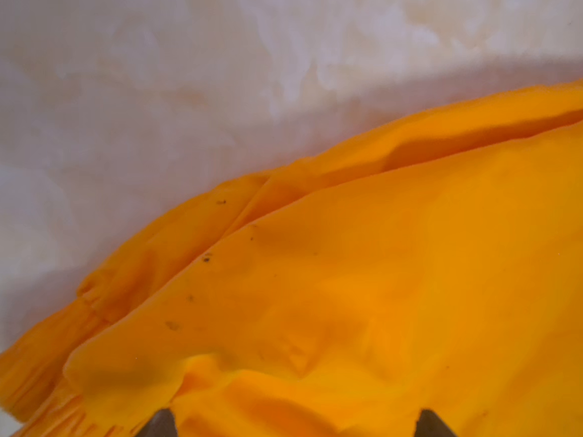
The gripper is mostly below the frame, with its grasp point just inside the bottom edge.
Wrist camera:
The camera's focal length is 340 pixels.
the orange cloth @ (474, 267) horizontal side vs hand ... right
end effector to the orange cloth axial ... 3.6 inches
